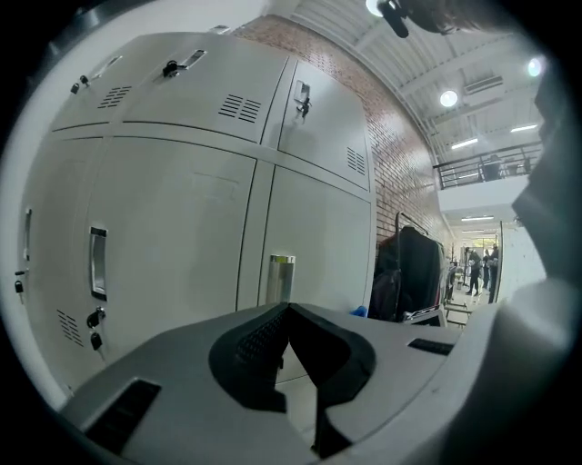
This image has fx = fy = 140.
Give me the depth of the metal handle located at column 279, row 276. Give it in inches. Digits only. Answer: 8.2
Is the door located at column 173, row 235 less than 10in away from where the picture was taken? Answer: Yes
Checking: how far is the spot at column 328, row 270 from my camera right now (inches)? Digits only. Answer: 9.9
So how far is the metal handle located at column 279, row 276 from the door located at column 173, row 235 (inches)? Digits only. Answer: 6.4
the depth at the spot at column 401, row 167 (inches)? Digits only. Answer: 55.9
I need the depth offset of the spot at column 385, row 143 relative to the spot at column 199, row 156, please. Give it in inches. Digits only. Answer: 43.3
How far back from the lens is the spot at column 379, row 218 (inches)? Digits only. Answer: 41.5
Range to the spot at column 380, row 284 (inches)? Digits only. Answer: 28.0
